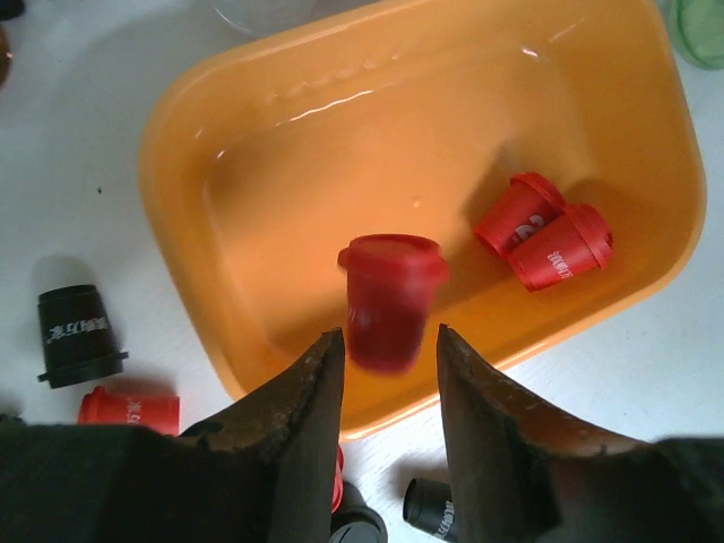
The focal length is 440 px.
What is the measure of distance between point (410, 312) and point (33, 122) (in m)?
0.200

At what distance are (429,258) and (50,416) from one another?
0.207 meters

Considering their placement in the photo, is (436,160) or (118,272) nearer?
(118,272)

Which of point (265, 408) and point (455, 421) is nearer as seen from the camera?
point (265, 408)

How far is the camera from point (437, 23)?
7.91 inches

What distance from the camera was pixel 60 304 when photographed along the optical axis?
19.3 centimetres

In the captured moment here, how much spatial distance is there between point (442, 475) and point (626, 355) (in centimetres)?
14.2

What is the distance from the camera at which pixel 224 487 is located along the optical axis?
0.175 feet

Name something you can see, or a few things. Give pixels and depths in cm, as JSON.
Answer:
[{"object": "basket", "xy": [339, 170], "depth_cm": 23.6}, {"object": "blurred red capsule", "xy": [390, 300], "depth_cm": 14.1}]

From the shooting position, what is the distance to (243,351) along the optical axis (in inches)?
7.74

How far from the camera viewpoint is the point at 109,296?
21.8 centimetres

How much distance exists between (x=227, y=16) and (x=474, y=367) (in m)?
0.211

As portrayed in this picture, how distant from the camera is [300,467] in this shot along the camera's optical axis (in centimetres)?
8.4

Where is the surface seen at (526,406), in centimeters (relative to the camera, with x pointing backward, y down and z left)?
(-8.4, 2.5, -3.1)

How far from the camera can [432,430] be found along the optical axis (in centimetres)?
25.9

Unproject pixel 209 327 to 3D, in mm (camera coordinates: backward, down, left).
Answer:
(-168, 21, 58)

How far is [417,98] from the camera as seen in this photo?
0.243 meters

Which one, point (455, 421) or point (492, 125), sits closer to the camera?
point (455, 421)
